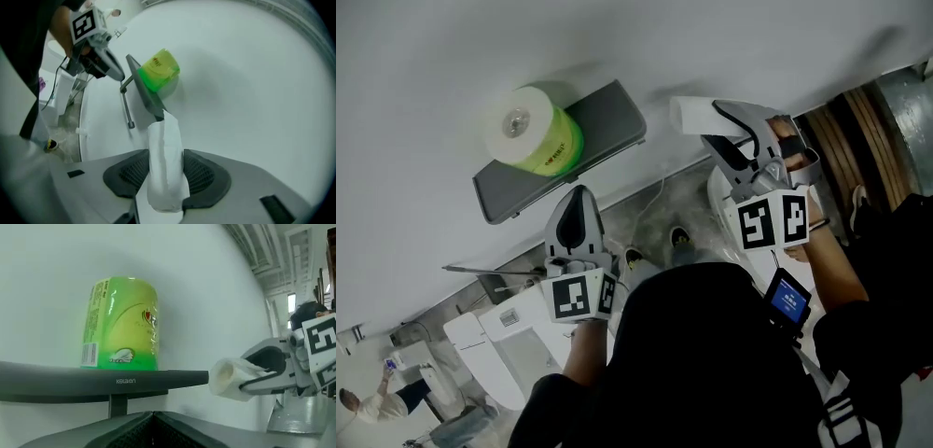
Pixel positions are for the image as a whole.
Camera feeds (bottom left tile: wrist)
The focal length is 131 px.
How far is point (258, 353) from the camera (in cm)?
22.0
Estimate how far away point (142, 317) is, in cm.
13.4
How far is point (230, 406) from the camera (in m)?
0.423
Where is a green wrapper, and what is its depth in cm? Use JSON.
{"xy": [121, 325], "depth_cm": 12.3}
